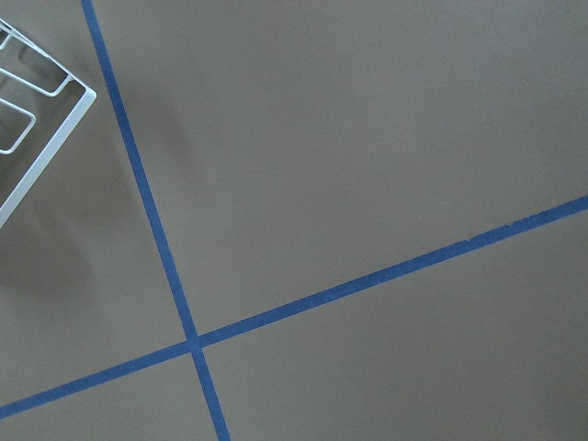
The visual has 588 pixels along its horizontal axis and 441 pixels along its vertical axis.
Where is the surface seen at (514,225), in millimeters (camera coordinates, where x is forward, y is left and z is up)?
(321, -165, -2)

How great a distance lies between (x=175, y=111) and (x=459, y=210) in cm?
25.0

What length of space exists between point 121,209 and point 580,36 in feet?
1.294

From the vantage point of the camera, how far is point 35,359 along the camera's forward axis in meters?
0.370

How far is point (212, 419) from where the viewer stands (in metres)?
0.343

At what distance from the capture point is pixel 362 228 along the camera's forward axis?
0.338m

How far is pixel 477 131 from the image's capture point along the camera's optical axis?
332 mm

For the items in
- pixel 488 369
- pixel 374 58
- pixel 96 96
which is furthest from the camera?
pixel 96 96

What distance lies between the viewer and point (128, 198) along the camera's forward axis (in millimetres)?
369

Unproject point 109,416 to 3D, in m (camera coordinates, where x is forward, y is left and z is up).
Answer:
(0.356, 0.154, -0.162)

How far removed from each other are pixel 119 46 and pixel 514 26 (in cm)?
33.3

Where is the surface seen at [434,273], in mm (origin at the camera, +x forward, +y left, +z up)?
(327, -107, -39)

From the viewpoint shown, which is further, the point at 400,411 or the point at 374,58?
the point at 374,58

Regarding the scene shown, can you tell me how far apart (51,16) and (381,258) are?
0.373m

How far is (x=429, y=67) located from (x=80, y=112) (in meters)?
0.302

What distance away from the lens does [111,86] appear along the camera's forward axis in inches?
15.01

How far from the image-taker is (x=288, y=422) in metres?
0.334

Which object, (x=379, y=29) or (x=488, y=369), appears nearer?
(x=488, y=369)

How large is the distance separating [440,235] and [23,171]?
36.6cm

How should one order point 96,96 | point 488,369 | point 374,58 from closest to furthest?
point 488,369 < point 374,58 < point 96,96

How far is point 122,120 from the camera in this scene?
377mm

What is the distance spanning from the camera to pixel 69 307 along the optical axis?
0.369 metres
